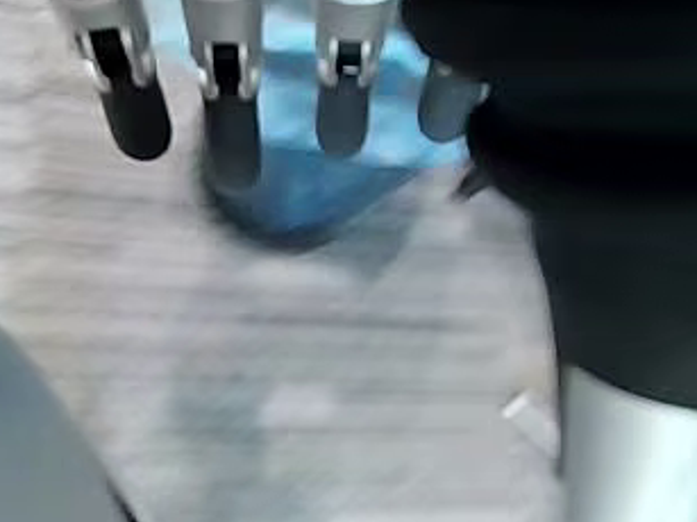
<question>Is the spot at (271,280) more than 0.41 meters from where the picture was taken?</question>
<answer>Yep</answer>
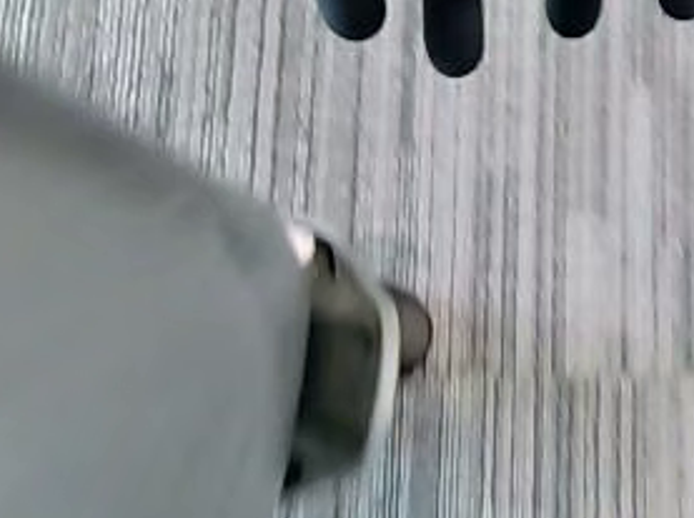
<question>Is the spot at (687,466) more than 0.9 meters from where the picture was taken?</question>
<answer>Nope</answer>
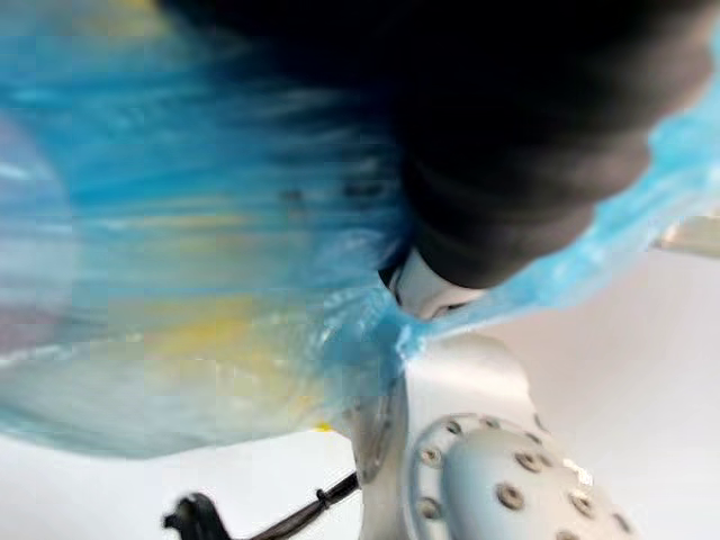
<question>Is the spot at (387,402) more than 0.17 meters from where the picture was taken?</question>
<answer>Nope</answer>
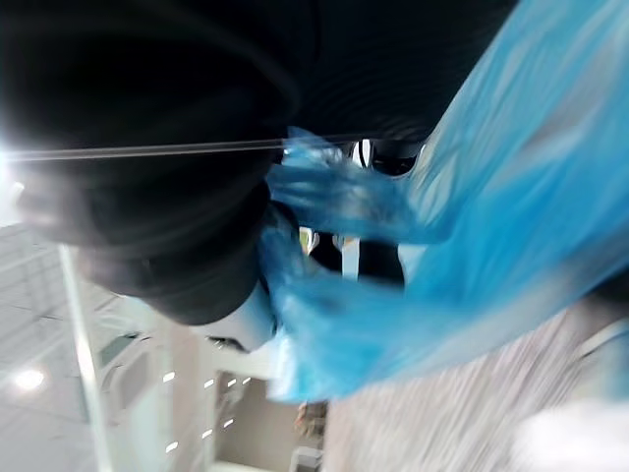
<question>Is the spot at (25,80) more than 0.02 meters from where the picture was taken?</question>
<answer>Yep</answer>
